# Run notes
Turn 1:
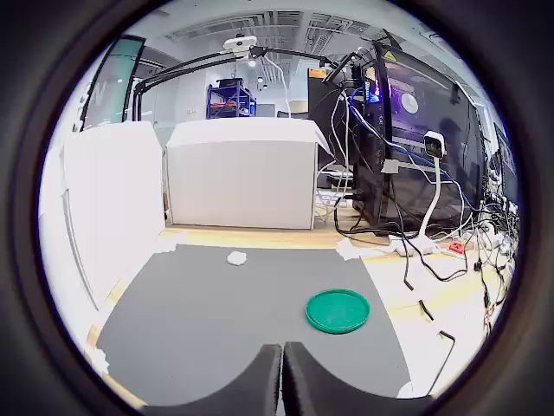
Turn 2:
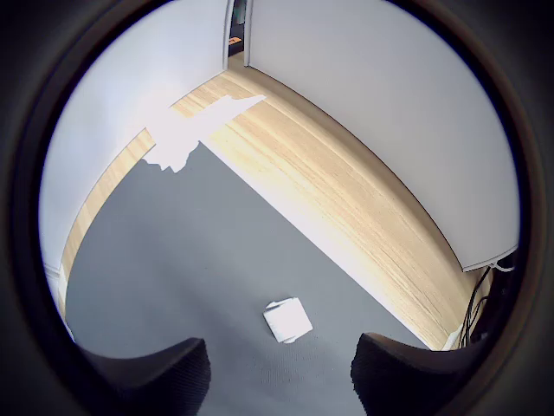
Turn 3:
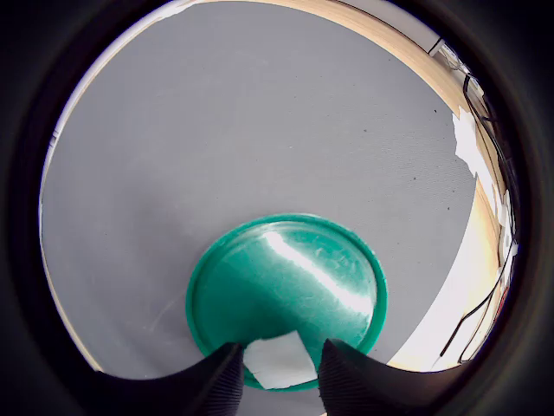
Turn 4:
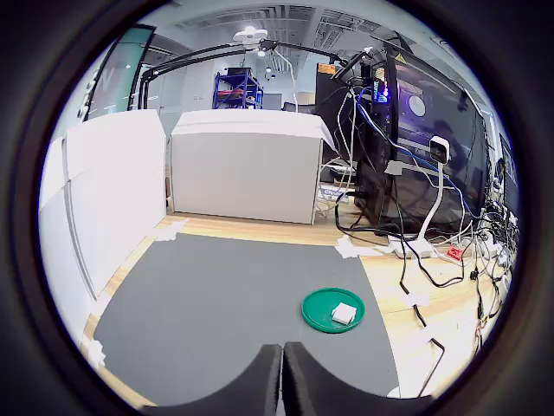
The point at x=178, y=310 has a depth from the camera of 26.9 centimetres.
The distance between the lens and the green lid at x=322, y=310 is 29.3 centimetres.
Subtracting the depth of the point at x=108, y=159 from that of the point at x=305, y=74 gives 445.8 centimetres.
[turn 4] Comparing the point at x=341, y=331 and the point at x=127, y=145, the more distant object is the point at x=127, y=145.
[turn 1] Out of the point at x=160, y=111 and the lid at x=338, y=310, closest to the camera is the lid at x=338, y=310.
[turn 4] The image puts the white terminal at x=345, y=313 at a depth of 27.8 centimetres.
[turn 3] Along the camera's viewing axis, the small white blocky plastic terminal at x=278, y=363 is 8.2 centimetres out.
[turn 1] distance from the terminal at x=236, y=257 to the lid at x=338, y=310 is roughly 20.2 centimetres
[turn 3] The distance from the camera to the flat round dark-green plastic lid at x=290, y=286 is 9.3 centimetres.
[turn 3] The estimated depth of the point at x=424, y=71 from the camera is 11.7 centimetres.
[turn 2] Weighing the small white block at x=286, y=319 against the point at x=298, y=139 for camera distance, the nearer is the small white block at x=286, y=319.
